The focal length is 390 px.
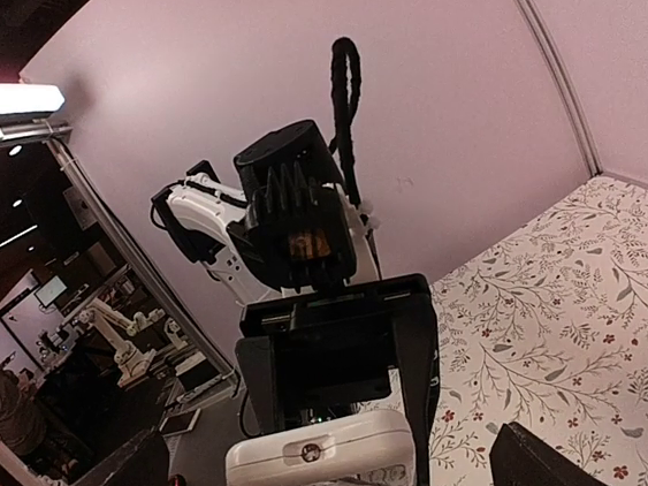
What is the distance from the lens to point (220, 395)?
90.0 cm

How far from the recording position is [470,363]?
0.557 m

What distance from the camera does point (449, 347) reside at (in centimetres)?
61.8

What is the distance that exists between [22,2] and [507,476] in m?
2.976

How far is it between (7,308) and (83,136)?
3.679 metres

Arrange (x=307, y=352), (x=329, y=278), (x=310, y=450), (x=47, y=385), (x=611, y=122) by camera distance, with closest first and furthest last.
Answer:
(x=310, y=450), (x=329, y=278), (x=307, y=352), (x=611, y=122), (x=47, y=385)

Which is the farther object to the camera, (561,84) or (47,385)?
(47,385)

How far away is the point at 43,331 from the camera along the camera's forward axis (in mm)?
3313

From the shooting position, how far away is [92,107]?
709mm

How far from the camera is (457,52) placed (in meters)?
0.723

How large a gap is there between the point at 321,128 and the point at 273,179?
2.110 ft

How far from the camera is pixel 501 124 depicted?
0.773 metres

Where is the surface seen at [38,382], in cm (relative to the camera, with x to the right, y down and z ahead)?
(-265.0, 127.7, 281.5)

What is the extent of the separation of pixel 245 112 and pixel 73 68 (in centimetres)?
41.3

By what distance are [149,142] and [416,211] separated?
580 mm

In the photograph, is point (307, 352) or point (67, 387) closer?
point (307, 352)

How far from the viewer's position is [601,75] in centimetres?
60.7

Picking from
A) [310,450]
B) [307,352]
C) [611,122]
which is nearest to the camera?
[310,450]

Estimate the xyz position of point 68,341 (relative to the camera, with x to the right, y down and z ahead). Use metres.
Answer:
(-2.691, 1.019, 3.447)

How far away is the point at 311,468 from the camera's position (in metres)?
0.089

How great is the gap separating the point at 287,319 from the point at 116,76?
0.749 metres

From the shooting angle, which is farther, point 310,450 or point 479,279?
point 479,279

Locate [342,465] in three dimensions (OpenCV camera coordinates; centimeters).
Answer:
(0.5, 5.7, 8.9)
